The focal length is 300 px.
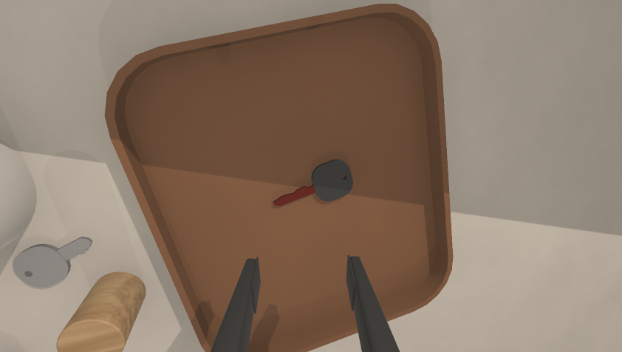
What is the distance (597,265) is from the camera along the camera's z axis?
0.314 meters

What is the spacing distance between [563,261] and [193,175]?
13.78 inches

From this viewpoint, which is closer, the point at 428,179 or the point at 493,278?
the point at 428,179

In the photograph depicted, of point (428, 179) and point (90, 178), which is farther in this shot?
point (428, 179)

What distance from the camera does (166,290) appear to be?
0.209 metres

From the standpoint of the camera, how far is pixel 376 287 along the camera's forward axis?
0.248m

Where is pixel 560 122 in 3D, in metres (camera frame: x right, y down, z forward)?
(0.204, -0.044, 0.249)

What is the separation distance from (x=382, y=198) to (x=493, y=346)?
22.3 cm

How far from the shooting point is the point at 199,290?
21.2 centimetres

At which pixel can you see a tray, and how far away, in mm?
(267, 143), 194 mm

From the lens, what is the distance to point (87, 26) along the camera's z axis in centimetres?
15.8

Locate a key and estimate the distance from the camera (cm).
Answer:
(323, 183), 20.7 cm

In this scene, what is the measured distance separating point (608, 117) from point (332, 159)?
0.248 meters

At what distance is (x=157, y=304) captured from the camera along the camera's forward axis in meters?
0.210

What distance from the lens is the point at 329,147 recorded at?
205 mm

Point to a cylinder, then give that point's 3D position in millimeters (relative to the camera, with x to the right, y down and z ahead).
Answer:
(104, 316), at (-110, 75, 161)

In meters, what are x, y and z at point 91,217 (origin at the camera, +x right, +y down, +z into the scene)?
(-0.134, 0.025, 0.184)

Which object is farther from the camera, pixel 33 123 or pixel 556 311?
pixel 556 311

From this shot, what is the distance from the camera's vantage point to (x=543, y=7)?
216 millimetres

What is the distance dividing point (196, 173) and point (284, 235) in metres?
0.074
